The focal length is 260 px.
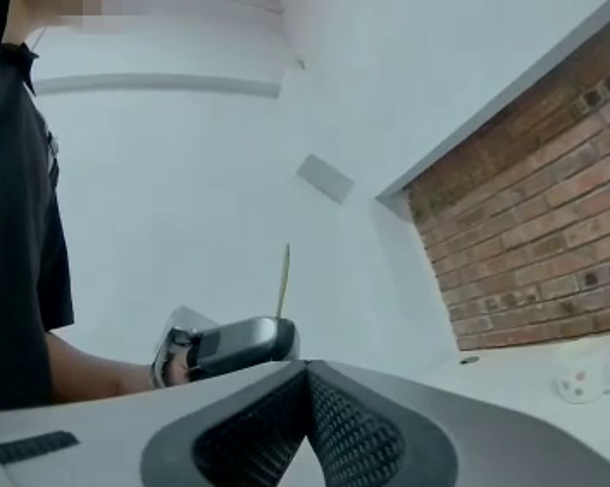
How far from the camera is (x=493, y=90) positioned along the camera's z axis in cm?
52.2

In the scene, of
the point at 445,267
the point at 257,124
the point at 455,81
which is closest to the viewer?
the point at 455,81

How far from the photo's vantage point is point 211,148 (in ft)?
3.382

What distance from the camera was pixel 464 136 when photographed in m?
0.699

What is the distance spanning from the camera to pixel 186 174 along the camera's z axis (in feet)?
3.117

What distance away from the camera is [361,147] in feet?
3.391

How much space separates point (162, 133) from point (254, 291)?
0.762 meters

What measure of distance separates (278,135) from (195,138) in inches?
15.13

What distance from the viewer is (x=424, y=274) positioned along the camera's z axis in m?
0.954

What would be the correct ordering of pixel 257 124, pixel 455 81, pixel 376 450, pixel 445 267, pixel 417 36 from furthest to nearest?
pixel 257 124
pixel 445 267
pixel 417 36
pixel 455 81
pixel 376 450

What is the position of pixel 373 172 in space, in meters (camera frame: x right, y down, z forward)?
(0.269, -0.281, 0.990)

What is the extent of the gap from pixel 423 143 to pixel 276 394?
867mm

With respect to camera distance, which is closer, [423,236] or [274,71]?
[423,236]

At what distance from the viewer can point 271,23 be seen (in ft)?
4.821

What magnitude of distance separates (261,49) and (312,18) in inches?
14.13

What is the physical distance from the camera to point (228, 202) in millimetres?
973

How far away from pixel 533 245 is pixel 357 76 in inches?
36.58

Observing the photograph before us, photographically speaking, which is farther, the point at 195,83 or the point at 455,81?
the point at 195,83

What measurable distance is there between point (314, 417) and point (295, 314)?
823 mm

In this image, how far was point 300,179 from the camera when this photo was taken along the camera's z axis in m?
1.132

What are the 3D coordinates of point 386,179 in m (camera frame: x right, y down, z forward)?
(0.305, -0.239, 0.929)

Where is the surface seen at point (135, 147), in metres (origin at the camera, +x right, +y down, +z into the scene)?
(-0.682, -0.383, 0.907)

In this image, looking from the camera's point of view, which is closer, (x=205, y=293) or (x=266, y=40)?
(x=205, y=293)
